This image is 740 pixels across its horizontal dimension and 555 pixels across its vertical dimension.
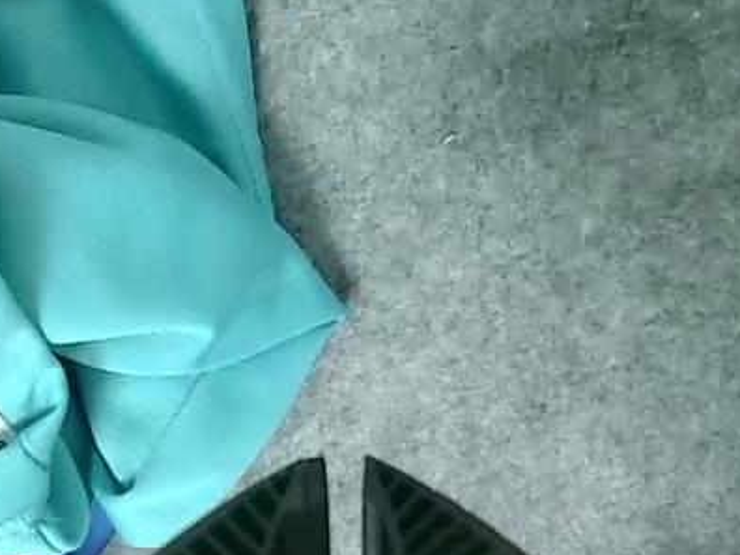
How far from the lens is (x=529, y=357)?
0.781 ft

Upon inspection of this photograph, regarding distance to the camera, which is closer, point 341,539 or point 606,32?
point 606,32

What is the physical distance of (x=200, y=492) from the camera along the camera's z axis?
0.213 meters

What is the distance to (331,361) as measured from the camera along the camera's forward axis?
24.4cm

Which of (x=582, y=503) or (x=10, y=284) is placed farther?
(x=582, y=503)

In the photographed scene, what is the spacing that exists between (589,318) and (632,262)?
1.9 cm

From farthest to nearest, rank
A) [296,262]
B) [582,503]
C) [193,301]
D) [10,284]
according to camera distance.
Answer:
[582,503]
[296,262]
[193,301]
[10,284]

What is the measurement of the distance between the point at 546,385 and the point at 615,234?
46 millimetres

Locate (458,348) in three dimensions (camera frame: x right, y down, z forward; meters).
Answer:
(0.025, 0.020, 0.240)

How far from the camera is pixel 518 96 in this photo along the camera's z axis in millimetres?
231

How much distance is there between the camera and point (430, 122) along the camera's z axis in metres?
0.234

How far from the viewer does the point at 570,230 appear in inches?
9.18

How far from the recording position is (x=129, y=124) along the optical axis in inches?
7.78

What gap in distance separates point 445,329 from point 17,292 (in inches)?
4.58

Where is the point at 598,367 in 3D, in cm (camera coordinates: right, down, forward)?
(6.4, 2.5, 23.6)

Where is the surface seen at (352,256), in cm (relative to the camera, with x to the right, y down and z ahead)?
(-0.5, -0.6, 24.0)

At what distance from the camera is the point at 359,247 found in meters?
0.240

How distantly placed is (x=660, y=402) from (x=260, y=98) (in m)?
0.140

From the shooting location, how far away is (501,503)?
24.3 cm

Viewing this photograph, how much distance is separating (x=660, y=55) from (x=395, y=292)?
94 millimetres

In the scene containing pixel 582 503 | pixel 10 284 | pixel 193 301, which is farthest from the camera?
pixel 582 503

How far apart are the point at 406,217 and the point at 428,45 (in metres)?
0.046

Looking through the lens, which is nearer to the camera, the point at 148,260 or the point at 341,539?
the point at 148,260
